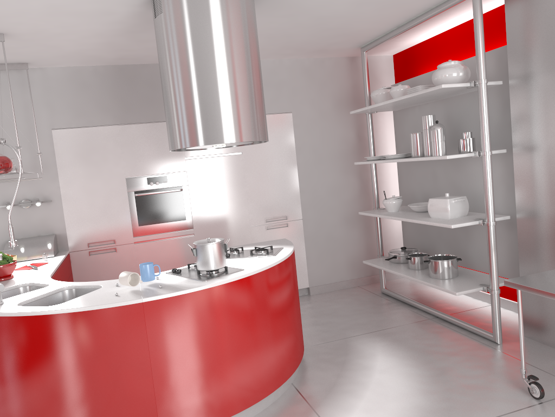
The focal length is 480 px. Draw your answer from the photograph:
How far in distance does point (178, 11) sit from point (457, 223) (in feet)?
7.96

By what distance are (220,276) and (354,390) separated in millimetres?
1175

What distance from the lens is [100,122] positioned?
4.62 metres

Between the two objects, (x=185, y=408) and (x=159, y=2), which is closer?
(x=185, y=408)

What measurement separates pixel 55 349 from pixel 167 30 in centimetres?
187

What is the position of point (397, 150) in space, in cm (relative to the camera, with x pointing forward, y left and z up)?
(517, -128, 63)

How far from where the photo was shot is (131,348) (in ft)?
8.20

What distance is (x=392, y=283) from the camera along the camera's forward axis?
555 centimetres

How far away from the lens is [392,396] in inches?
117

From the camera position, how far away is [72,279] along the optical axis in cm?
460

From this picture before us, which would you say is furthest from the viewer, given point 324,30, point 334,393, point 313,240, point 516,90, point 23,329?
point 313,240

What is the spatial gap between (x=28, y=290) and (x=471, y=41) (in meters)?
4.13

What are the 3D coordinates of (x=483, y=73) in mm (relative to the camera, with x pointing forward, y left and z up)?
(3394, -1456, 951)

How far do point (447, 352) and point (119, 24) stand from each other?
3363mm

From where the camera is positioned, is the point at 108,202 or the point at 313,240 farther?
the point at 313,240

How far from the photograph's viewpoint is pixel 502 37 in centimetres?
399

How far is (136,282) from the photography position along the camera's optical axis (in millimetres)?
2729

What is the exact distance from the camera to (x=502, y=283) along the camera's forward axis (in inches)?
146

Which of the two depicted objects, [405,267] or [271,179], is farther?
[271,179]

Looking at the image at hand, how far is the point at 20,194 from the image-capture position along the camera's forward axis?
4.45 meters

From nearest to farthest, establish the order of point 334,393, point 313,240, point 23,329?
point 23,329 → point 334,393 → point 313,240

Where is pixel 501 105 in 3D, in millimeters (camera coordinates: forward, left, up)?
(3699, -1720, 795)

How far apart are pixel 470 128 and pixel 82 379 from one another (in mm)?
3437
